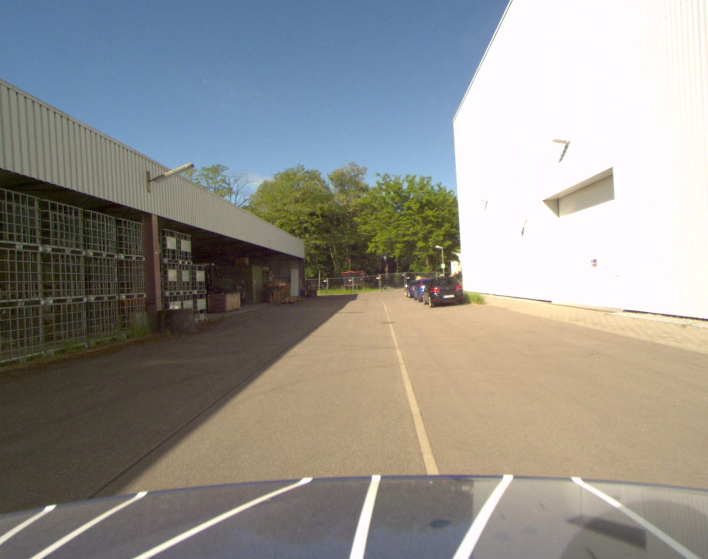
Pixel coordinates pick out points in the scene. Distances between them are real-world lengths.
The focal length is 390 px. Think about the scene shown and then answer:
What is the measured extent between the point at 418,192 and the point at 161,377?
4733 centimetres

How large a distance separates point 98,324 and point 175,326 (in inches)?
79.6

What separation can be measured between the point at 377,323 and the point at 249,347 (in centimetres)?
608

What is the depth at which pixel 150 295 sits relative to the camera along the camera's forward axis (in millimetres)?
13107

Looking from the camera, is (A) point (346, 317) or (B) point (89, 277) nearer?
(B) point (89, 277)

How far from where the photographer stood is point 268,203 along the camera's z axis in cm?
5558

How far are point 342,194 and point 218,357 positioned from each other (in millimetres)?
51314

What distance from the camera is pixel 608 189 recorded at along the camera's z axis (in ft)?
40.8

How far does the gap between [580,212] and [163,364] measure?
14.5 metres

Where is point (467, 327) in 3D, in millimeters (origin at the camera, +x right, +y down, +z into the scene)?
(3631, 1527, 12174)

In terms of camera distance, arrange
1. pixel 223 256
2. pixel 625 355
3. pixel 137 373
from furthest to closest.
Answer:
pixel 223 256, pixel 137 373, pixel 625 355

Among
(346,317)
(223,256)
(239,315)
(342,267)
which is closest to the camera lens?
(346,317)

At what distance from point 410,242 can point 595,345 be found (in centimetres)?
4535

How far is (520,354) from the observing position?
763cm

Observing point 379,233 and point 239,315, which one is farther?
point 379,233

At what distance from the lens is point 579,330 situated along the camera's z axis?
9.58m

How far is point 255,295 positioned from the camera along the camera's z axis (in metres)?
29.0

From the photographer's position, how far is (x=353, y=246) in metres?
63.7

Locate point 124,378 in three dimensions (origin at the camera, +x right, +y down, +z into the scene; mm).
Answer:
(-4206, 1820, 7469)

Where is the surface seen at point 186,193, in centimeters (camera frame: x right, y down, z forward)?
(-637, -329, 1536)

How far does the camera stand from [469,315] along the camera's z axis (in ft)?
50.1

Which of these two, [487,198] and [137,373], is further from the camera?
[487,198]

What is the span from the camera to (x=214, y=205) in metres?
17.9
